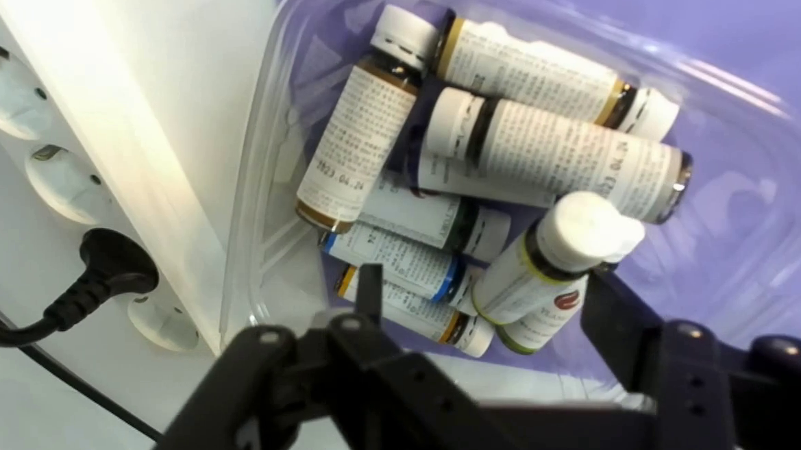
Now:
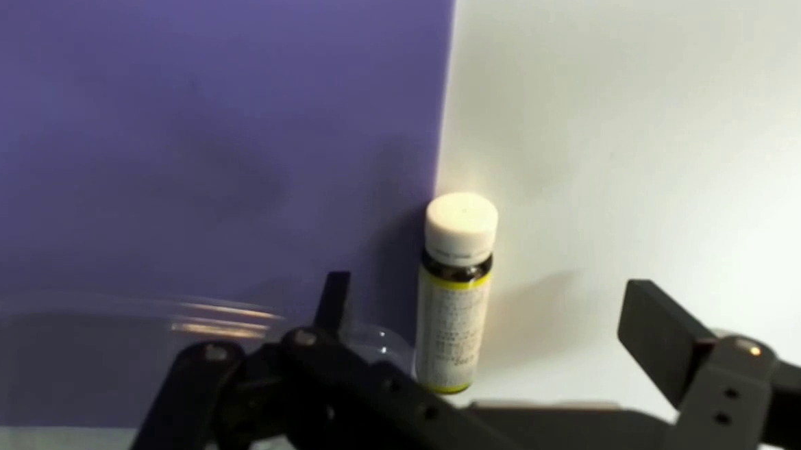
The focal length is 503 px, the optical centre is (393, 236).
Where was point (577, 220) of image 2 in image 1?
out of view
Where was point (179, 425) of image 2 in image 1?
on the gripper
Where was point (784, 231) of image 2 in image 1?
out of view
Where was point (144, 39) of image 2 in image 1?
out of view
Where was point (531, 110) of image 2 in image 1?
out of view
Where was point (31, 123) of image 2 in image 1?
out of view
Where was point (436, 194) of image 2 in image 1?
out of view
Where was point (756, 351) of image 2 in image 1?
on the gripper
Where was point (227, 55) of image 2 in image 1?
out of view
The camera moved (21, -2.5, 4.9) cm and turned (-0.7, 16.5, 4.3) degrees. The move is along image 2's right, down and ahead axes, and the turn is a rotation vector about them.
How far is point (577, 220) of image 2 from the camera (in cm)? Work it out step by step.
Same point in image 1: out of view, so can't triangulate
Estimated depth ≈ 17.9 cm
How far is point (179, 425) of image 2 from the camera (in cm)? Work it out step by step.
Same point in image 1: it moves with the camera, so can't triangulate
Estimated depth ≈ 8.7 cm
